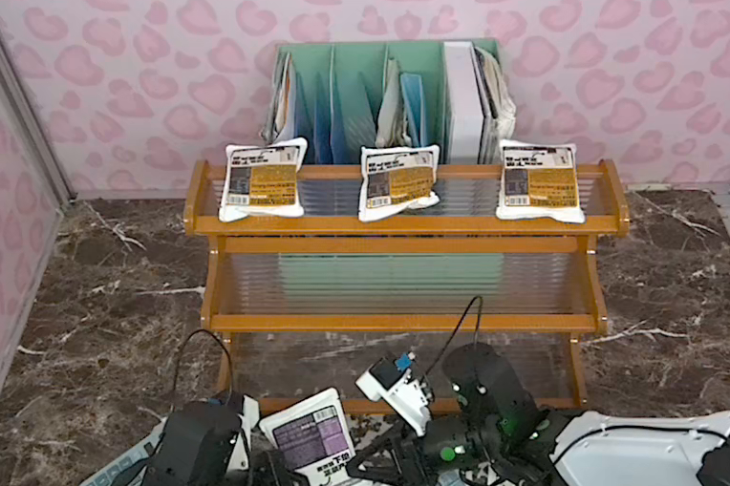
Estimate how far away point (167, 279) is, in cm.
112.6
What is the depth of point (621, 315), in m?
1.074
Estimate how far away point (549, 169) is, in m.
0.821
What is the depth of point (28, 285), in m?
1.172
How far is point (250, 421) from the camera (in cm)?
77.7
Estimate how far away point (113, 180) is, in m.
1.271
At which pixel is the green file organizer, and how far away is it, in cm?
(456, 97), 97.6 cm
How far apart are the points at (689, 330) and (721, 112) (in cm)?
37.5
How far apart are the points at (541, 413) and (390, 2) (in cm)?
61.3
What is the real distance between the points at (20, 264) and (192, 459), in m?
0.700
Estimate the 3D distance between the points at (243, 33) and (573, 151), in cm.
51.4
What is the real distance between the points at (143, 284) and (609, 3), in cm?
81.3
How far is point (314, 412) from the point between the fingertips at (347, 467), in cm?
7.4
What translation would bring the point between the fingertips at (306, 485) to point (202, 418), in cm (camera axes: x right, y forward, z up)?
-7.9, -17.0, 11.6
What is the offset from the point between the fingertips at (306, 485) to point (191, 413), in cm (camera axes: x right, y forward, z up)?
-8.9, -16.5, 11.9
